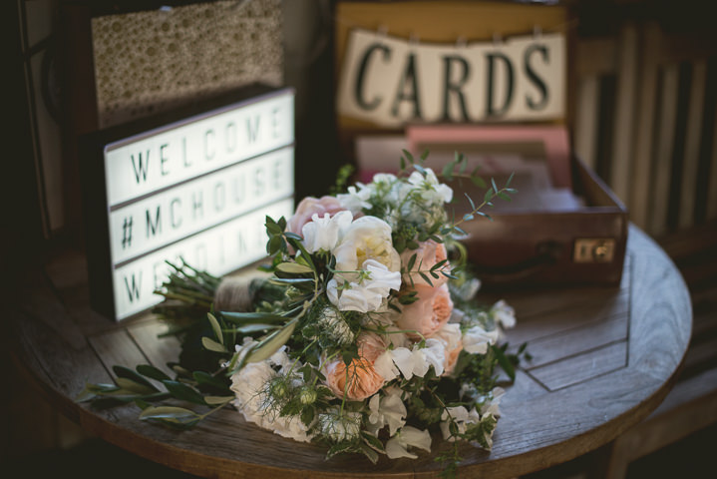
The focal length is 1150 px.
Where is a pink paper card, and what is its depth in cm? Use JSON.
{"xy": [500, 141], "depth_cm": 171.4}
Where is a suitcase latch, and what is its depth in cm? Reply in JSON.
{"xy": [593, 249], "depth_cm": 144.9}
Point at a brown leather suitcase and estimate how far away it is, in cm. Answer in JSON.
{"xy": [552, 239], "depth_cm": 144.3}
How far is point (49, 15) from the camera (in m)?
1.333
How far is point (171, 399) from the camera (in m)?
1.225
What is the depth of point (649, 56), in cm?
191.0
